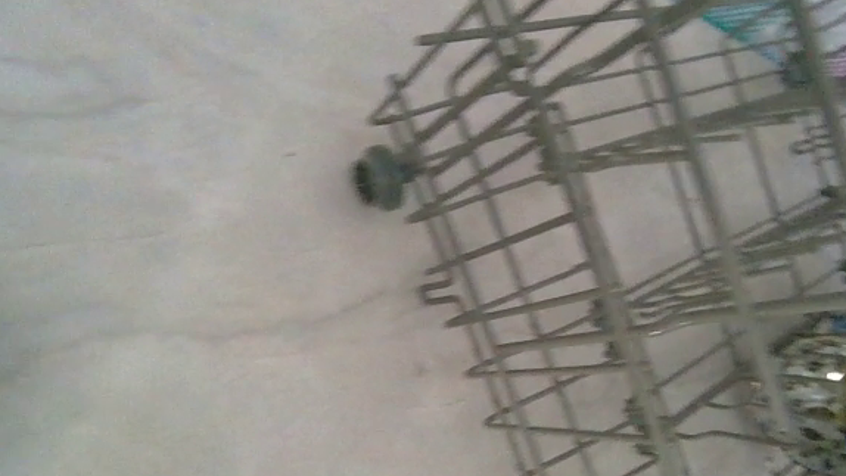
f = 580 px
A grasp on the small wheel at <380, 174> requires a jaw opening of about 33 mm.
